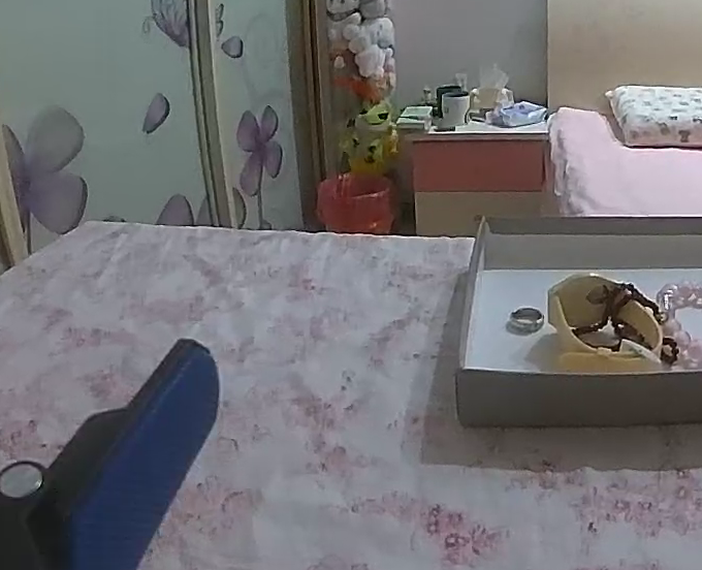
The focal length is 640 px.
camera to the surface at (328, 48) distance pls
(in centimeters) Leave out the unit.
221
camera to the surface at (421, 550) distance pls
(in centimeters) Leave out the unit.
24
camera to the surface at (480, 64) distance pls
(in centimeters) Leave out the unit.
218
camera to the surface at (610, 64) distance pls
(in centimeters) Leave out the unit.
199
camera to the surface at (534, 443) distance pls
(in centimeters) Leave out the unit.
29
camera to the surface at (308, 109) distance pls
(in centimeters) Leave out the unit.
230
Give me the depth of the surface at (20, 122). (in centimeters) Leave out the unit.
96
